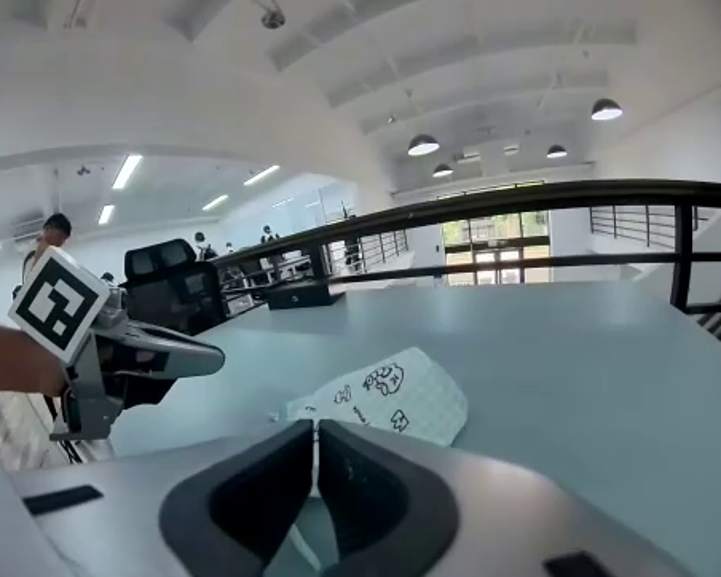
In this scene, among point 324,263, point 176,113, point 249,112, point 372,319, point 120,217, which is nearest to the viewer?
point 372,319

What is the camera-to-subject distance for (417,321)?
529 mm

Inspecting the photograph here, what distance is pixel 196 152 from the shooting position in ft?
6.536

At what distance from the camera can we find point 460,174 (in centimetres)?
620.6

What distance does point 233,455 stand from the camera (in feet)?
0.197

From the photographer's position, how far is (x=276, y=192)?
5.386m

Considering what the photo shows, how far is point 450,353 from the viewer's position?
14.98 inches

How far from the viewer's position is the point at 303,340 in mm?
520

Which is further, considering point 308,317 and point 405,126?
point 405,126

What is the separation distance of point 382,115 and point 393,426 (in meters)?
5.983

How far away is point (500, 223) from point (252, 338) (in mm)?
7097

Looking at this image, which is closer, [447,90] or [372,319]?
[372,319]

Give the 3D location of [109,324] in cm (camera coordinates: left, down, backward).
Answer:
(20.5, 2.8, -13.3)

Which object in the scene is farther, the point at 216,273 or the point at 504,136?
the point at 504,136

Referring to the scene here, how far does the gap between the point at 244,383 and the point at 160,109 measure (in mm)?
2835

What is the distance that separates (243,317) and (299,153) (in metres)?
3.477

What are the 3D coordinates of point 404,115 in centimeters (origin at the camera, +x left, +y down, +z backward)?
(-107.9, -378.7, -477.3)

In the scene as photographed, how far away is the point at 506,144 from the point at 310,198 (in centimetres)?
491.6

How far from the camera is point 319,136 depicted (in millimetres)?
3901

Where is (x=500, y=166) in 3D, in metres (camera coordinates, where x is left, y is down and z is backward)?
(-3.641, -3.091, -5.619)

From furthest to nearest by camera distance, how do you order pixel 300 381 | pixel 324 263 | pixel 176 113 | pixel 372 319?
pixel 176 113 → pixel 324 263 → pixel 372 319 → pixel 300 381

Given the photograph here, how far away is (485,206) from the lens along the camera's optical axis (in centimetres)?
72.5

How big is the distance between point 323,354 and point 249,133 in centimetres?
327.7
